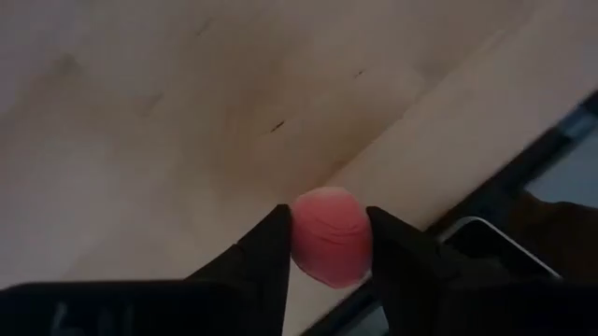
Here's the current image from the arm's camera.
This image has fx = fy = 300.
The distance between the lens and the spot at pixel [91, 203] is 0.11 m.
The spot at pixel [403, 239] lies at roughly 0.08 m from the camera.
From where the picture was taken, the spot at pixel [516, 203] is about 0.15 m away.
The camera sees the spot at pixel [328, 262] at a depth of 0.09 m.
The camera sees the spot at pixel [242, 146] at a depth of 0.11 m.
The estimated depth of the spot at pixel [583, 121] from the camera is 0.15 m.
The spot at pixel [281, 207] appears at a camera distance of 0.10 m.
